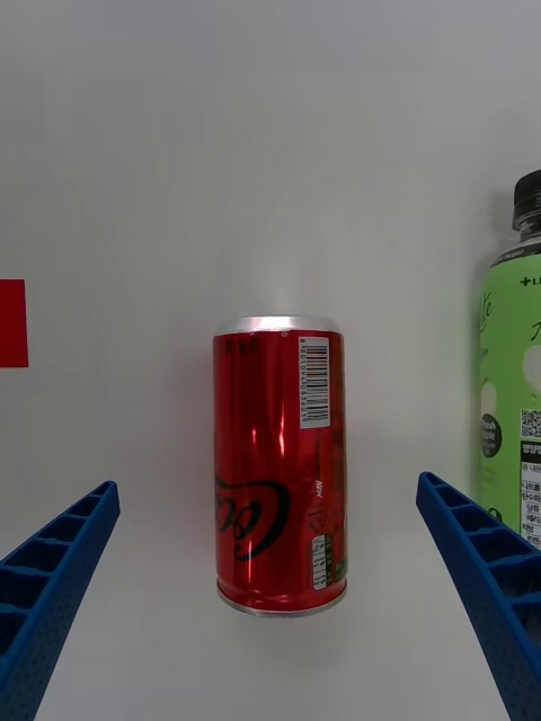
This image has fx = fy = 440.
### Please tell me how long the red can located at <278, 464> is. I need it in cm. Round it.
about 10cm

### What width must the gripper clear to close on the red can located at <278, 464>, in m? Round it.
about 0.05m

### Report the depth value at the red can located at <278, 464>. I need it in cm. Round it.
about 15cm

